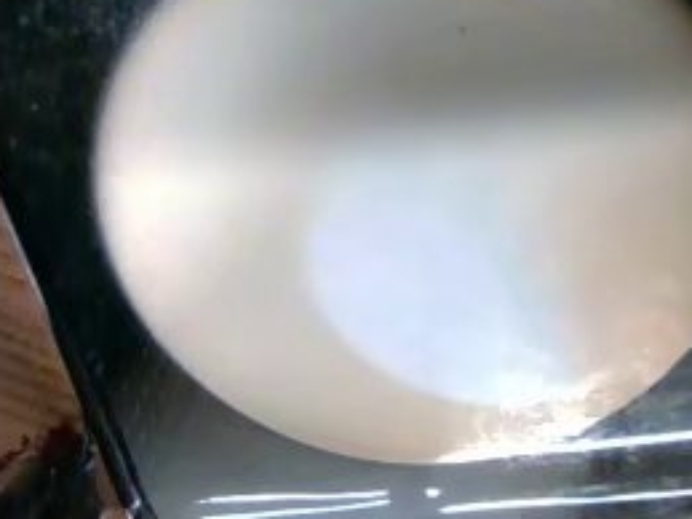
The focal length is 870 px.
the depth at the point at column 142, row 228? Tell me briefly.
Answer:
In this image, the depth of the point at column 142, row 228 is roughly 0.081 m.
the depth at the point at column 573, row 252? Tell me briefly.
Answer:
In this image, the depth of the point at column 573, row 252 is roughly 0.076 m.
the depth at the point at column 263, row 102? Tell me briefly.
Answer:
In this image, the depth of the point at column 263, row 102 is roughly 0.073 m.
the depth at the point at column 188, row 354? Tell me briefly.
Answer:
In this image, the depth of the point at column 188, row 354 is roughly 0.087 m.
the depth at the point at column 316, row 442? Tell me briefly.
Answer:
In this image, the depth of the point at column 316, row 442 is roughly 0.092 m.
the depth at the point at column 41, row 407? Tell me briefly.
Answer:
In this image, the depth of the point at column 41, row 407 is roughly 0.103 m.
